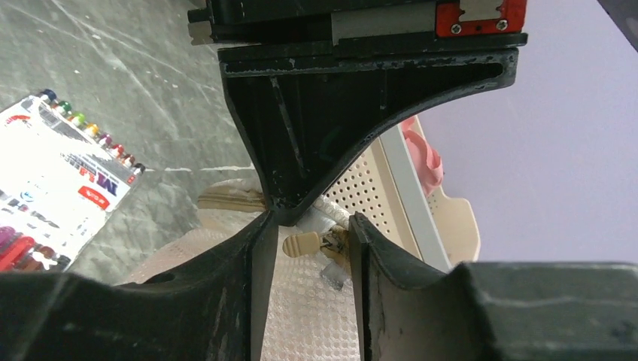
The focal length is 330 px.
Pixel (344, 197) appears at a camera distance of 401 mm.
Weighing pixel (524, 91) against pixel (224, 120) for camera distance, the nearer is pixel (224, 120).
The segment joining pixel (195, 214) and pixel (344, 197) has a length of 170 mm.
